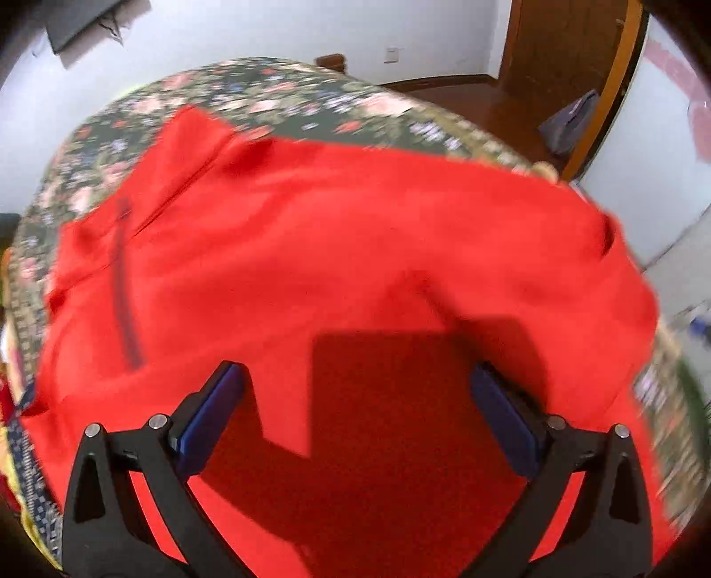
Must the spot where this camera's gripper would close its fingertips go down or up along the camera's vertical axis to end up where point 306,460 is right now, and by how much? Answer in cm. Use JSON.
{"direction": "down", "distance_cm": 3.3}

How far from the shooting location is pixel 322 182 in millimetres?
157

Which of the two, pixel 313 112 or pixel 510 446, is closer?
pixel 510 446

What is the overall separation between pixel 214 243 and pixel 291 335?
68 mm

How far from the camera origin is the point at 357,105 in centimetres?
24.4

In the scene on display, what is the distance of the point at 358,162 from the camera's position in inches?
6.81

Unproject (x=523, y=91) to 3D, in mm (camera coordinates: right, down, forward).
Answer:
(1099, -1284, 1192)

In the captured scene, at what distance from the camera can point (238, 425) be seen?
0.309ft

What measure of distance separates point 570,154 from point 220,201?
58.67 inches

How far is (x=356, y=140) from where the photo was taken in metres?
0.22

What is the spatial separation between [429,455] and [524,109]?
79.17 inches

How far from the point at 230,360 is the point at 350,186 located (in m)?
0.12

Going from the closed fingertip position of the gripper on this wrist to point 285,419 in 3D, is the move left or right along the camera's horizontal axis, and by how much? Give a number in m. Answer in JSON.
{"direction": "left", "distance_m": 0.028}

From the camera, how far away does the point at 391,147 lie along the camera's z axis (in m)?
0.21

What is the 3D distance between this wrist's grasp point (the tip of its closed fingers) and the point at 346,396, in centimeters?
3.1

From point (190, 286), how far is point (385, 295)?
0.314ft

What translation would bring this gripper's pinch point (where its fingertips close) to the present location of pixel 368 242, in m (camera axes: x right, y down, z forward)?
(0.006, -0.056, 0.001)

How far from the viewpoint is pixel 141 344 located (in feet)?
0.35

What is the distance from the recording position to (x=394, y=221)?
13.8 cm

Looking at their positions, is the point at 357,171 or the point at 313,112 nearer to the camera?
the point at 357,171

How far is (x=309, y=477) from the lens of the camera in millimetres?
86

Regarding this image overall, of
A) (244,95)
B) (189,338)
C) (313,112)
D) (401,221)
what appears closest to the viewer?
(189,338)

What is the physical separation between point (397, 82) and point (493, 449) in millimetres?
1714

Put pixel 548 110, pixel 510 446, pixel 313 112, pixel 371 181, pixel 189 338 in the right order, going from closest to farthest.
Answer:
pixel 510 446 → pixel 189 338 → pixel 371 181 → pixel 313 112 → pixel 548 110

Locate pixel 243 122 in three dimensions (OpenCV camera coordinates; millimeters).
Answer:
(-121, -176, 236)

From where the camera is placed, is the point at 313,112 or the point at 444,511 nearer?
the point at 444,511

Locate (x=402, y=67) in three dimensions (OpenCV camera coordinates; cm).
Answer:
(26.4, -125.0, 117.4)
